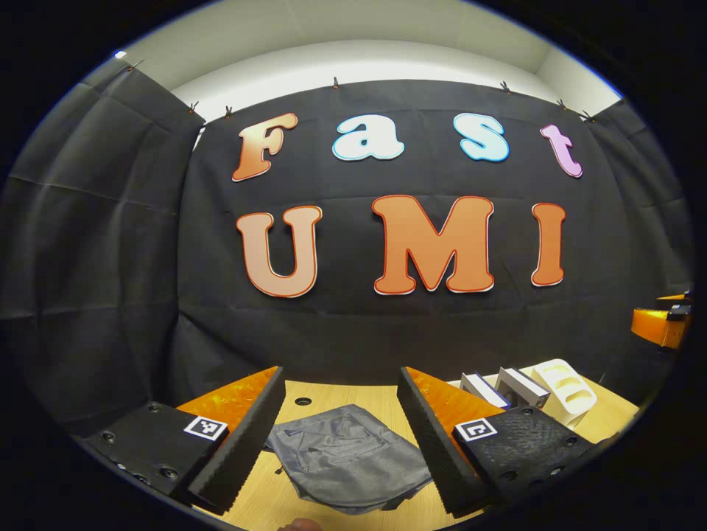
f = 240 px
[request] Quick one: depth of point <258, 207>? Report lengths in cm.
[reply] It's roughly 73.7 cm from the lens.
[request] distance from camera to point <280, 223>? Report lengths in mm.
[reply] Maybe 725 mm.
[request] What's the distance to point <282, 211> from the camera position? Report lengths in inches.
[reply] It's about 28.5 in away.
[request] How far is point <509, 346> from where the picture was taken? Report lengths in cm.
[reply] Point <509, 346> sits about 66.9 cm away.
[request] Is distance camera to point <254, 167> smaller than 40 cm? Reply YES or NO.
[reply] NO
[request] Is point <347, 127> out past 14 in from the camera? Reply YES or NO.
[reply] YES
